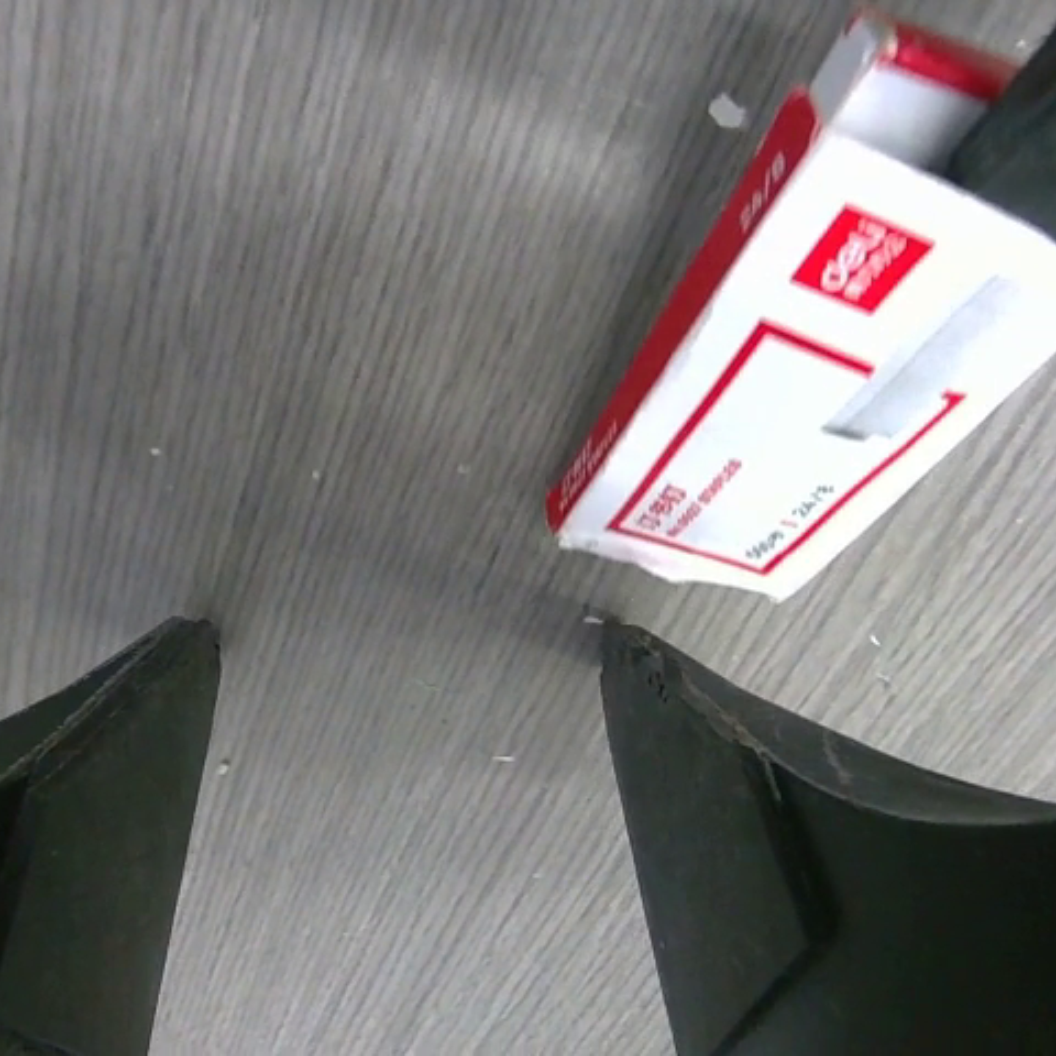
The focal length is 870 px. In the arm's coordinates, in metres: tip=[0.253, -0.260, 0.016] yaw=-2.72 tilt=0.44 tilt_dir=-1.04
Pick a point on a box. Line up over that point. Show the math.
Box: at (859, 309)
Where the gripper would land: (405, 630)
Offset right in the picture: about 0.052 m
Offset up in the picture: about 0.062 m
Picture right, in the arm's axes = (cos(yaw), sin(yaw)) = (cos(-2.72), sin(-2.72)) = (-0.912, -0.409)
Picture up, in the arm's axes = (-sin(yaw), cos(yaw)) = (0.409, -0.912)
Move = offset right * picture right + offset up * picture up = 0.052 * (-0.912, -0.409) + 0.062 * (0.409, -0.912) = (-0.022, -0.078) m
New position = tip + move = (0.253, -0.260) + (-0.022, -0.078) = (0.231, -0.338) m
Length of the move = sqrt((-0.022)^2 + (-0.078)^2) = 0.081 m
Lined up before moving (within 0.02 m)? 0.081 >= 0.02, so no
